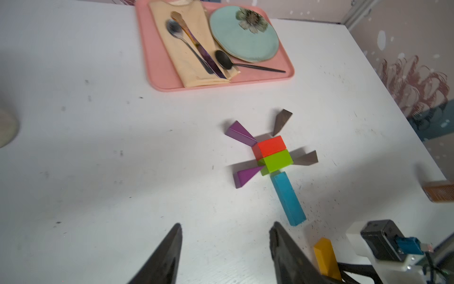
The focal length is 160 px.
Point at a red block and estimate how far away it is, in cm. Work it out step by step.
Location: (264, 149)
Opposite edges: (253, 153), (283, 141)
Apparent size = sqrt((283 - 253)**2 + (153 - 141)**2) = 32 px
Physical size ~ 6.5 cm
Depth = focal length * physical size / apparent size = 160 * 6.5 / 32 = 32.5 cm
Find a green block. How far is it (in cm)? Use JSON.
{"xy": [279, 160], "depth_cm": 31.3}
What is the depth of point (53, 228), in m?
0.217
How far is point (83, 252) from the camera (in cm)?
21.6
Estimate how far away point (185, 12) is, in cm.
41.8
